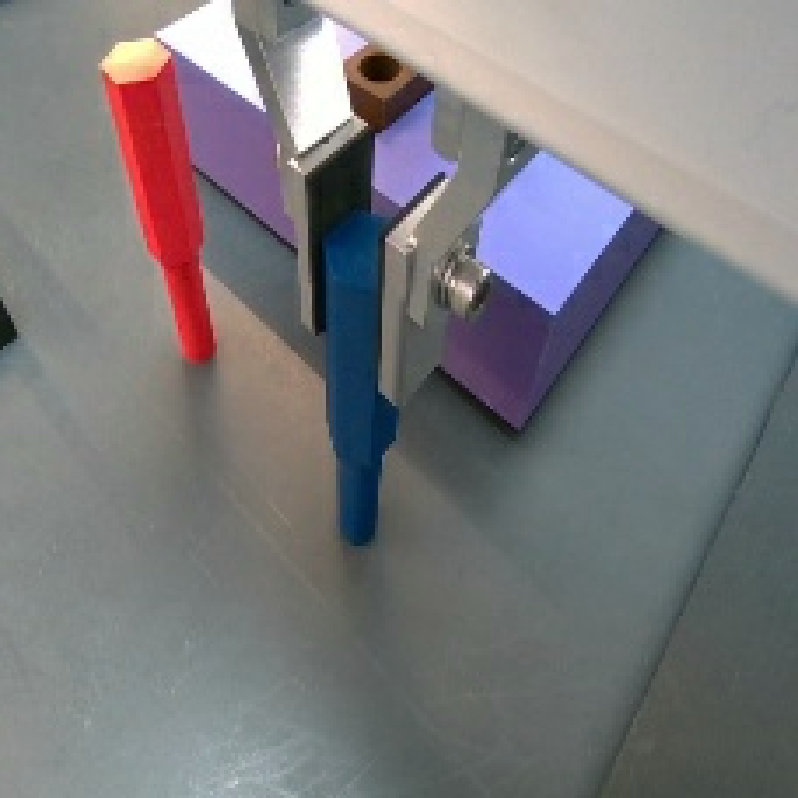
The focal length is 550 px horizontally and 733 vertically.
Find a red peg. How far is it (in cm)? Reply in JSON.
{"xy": [162, 211], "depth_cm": 19.4}
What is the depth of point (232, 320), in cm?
26.1
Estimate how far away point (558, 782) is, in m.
0.170
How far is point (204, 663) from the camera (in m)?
0.188
